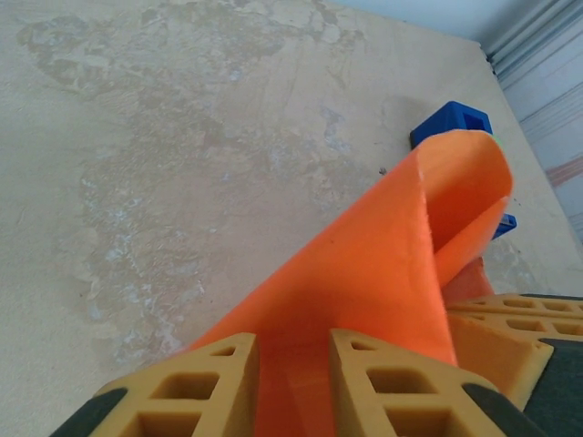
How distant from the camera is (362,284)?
0.276 feet

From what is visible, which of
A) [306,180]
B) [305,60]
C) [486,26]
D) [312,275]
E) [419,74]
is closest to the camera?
[312,275]

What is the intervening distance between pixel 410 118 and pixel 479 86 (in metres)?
0.206

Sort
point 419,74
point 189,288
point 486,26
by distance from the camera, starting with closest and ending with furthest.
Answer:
point 189,288
point 419,74
point 486,26

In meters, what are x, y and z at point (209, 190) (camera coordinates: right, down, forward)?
(-0.065, -0.021, 0.295)

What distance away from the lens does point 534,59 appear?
624 millimetres

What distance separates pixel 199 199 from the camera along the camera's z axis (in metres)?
0.288

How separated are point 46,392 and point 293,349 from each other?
0.190 meters

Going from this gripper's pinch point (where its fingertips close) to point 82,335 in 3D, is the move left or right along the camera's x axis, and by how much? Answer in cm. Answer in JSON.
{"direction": "left", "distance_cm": 12.9}

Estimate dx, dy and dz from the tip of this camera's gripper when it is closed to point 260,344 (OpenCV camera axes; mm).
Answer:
(-8, 0, 1)

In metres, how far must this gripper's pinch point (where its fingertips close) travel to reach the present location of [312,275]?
0.021

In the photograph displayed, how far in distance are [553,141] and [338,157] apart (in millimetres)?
471

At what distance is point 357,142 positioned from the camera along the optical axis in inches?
15.51

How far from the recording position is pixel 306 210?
0.329 m

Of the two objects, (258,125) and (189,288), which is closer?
(189,288)

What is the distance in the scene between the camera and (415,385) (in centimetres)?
7.0

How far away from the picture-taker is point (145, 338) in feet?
0.767

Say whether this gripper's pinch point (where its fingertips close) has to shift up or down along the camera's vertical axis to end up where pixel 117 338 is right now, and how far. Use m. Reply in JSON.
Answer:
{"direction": "down", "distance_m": 0.044}

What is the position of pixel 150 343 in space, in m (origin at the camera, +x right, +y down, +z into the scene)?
(-0.091, 0.084, 0.234)

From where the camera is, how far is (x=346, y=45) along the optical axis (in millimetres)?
458

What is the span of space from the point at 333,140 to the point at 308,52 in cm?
12.4

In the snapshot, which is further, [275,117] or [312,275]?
[275,117]

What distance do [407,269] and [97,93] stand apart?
0.298 meters

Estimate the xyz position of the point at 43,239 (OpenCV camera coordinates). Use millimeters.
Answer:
(-161, 16, 231)

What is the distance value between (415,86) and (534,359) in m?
0.456

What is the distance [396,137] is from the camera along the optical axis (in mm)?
427

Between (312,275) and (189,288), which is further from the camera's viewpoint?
(189,288)
